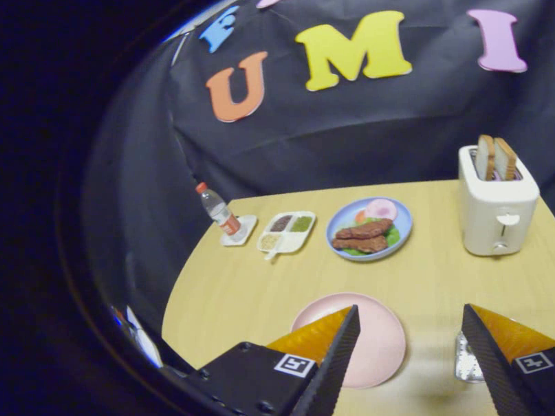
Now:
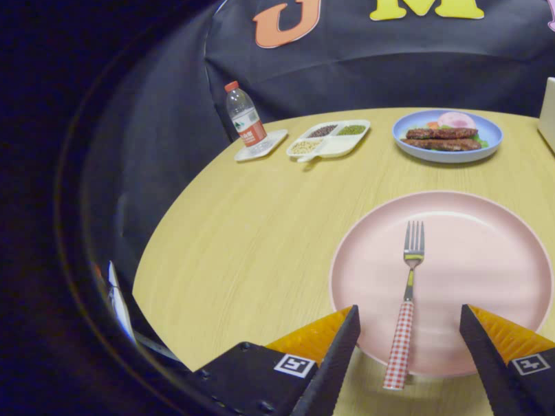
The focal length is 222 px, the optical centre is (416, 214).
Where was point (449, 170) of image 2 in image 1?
[367, 266]
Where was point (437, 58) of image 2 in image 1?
[370, 131]
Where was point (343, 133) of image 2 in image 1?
[295, 227]
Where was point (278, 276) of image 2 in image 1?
[268, 340]
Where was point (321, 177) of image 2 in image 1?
[282, 270]
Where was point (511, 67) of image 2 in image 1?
[442, 126]
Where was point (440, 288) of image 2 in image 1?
hidden
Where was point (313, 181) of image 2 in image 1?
[277, 274]
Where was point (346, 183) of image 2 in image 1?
[298, 279]
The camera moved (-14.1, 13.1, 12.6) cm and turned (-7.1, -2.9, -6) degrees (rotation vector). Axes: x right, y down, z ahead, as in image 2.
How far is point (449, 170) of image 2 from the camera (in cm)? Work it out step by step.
Same point in image 1: (367, 266)
Lens distortion: too large to triangulate
Depth by eye ~ 32.6 cm
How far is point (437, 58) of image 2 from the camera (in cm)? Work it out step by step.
Same point in image 1: (370, 131)
Lens distortion: too large to triangulate
Depth by eye ~ 49.9 cm
